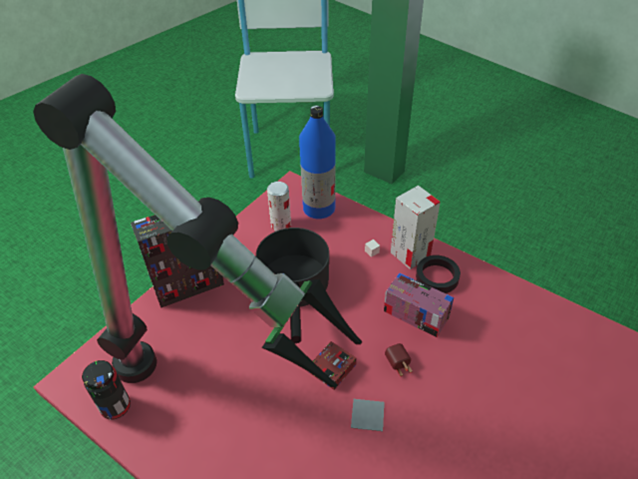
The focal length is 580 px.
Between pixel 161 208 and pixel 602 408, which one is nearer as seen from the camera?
pixel 161 208

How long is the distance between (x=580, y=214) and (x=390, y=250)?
1601mm

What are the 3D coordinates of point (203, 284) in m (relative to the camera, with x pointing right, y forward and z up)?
(-0.270, 1.357, -0.106)

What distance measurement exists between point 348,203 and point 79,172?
0.901 metres

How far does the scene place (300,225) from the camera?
152.8 centimetres

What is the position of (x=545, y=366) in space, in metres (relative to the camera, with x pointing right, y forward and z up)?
(0.477, 1.217, -0.267)

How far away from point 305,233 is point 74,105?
0.753 meters

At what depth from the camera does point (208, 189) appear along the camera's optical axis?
9.334 feet

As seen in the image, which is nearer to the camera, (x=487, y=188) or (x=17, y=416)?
(x=17, y=416)

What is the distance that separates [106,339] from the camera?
3.641 feet

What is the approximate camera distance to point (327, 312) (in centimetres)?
85.4

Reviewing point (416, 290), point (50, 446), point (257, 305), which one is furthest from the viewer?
point (50, 446)

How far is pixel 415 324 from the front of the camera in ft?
4.226

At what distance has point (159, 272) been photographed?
1268 mm

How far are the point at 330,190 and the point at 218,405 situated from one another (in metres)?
0.606

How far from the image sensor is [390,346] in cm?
122.1

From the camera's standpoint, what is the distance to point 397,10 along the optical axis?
2244 millimetres
